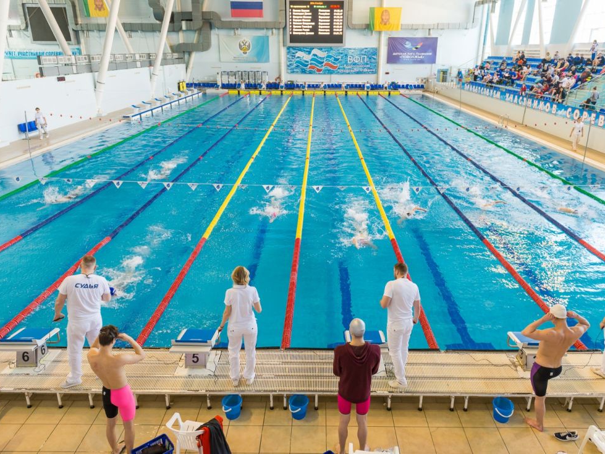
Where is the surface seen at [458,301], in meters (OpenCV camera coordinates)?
(2.02, 0.96, 5.63)

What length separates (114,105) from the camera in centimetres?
2046

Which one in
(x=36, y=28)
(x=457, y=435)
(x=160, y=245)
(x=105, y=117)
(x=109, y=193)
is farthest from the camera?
(x=36, y=28)

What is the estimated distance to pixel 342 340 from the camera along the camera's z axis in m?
5.03

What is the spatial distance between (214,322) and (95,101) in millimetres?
16778

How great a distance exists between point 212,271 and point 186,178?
4.92 m

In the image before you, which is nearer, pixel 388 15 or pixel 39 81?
pixel 39 81

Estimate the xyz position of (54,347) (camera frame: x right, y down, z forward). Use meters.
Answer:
(-2.36, 1.15, 4.28)

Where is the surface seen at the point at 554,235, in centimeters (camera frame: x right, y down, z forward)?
(431, 15, 739)

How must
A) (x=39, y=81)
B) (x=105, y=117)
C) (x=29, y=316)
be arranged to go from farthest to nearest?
(x=105, y=117) → (x=39, y=81) → (x=29, y=316)

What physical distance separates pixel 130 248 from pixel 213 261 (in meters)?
1.46

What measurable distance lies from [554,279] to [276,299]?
3880 millimetres

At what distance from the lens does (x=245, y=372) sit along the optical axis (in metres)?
3.71

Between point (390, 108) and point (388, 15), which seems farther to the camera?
point (388, 15)

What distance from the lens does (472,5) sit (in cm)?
2878

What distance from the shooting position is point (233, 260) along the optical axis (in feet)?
21.9

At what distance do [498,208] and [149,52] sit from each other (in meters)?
28.9

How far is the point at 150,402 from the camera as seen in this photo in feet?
12.4

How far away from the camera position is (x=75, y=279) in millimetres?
3526

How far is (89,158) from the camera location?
485 inches

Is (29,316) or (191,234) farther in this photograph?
(191,234)

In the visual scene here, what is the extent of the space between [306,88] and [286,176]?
20.2 metres

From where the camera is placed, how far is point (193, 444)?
119 inches
